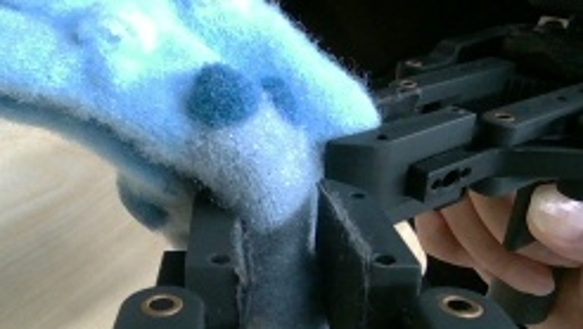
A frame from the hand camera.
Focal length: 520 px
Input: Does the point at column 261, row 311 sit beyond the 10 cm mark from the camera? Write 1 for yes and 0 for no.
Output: 0
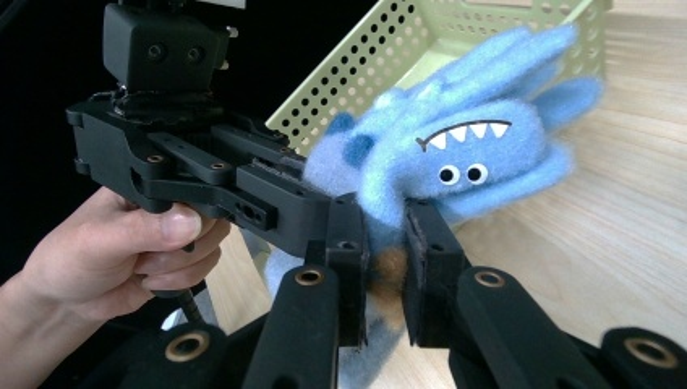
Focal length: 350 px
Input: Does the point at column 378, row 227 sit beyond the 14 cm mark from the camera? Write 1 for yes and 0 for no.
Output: 0
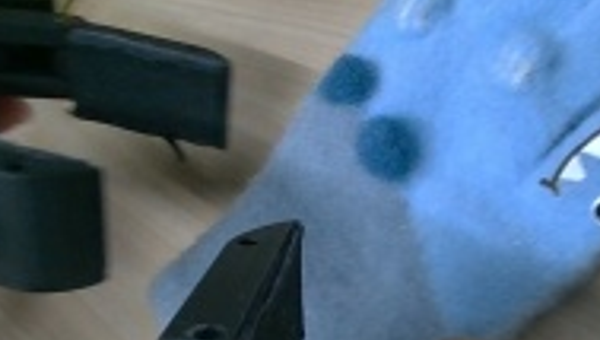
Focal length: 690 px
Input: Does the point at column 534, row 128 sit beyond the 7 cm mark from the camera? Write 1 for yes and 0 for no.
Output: 1
